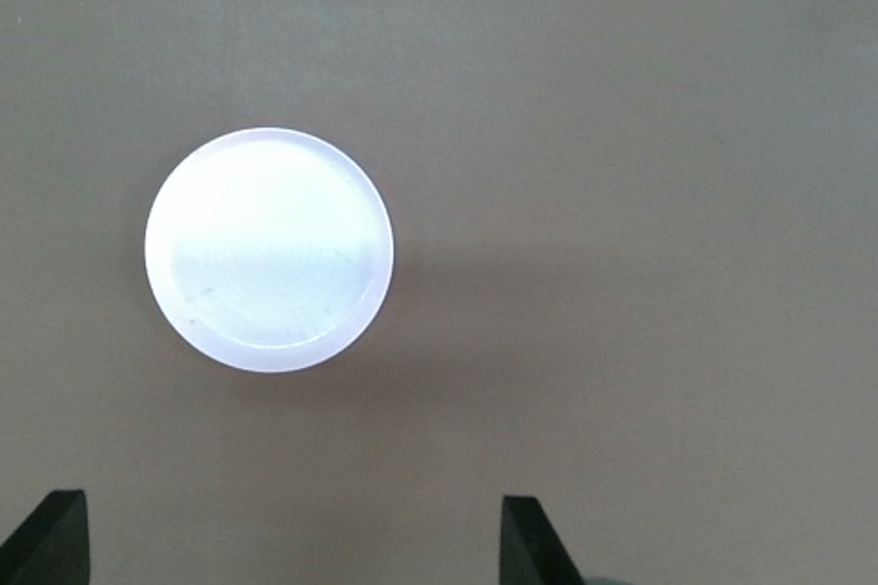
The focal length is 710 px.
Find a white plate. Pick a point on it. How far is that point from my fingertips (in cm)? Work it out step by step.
Where the fingertips would meet: pixel (300, 512), depth ≈ 16.4 cm
White plate: pixel (266, 236), depth ≈ 53.2 cm
Forward = object depth - fingertip depth = 53.2 - 16.4 = 36.8 cm
Right of the fingertips ≈ -4.9 cm
Down from the fingertips ≈ -7.5 cm
Total distance = √(forward² + right² + down²) = √(36.8² + (-4.9)² + (-7.5)²) = 37.9 cm
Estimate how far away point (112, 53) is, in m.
0.52
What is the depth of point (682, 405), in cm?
56.5
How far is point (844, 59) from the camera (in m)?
0.52
